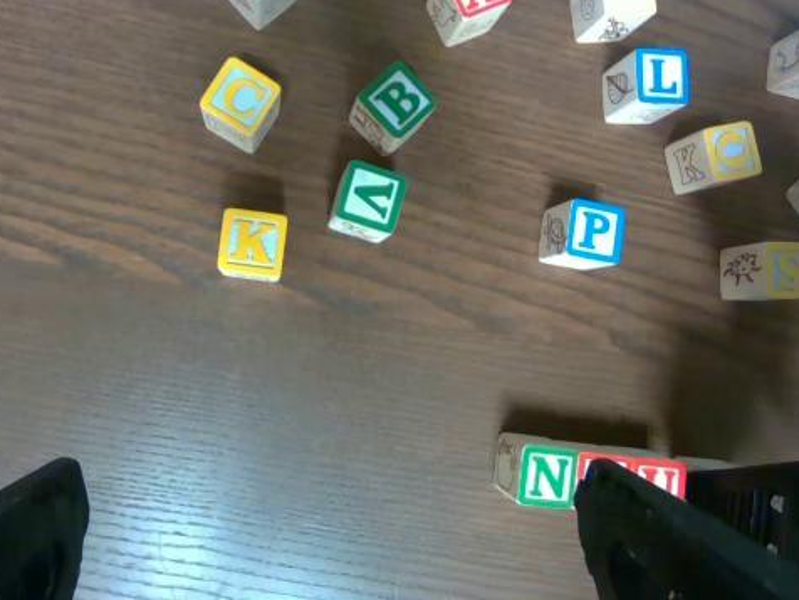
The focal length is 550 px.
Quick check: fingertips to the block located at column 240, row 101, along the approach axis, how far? 0.206 m
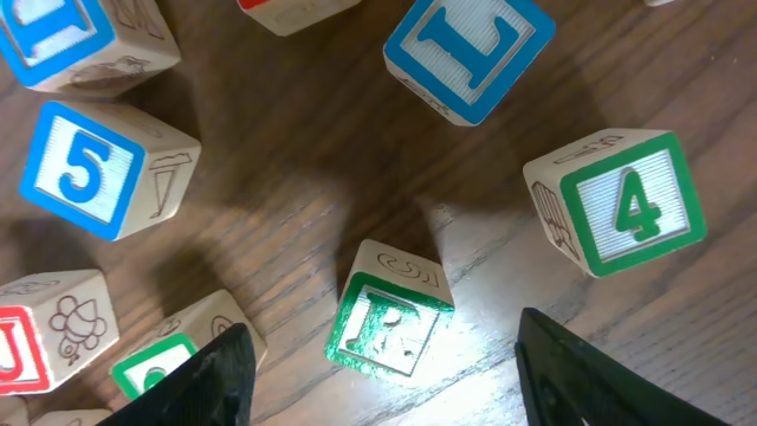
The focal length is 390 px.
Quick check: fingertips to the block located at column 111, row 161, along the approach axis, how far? 0.026 m
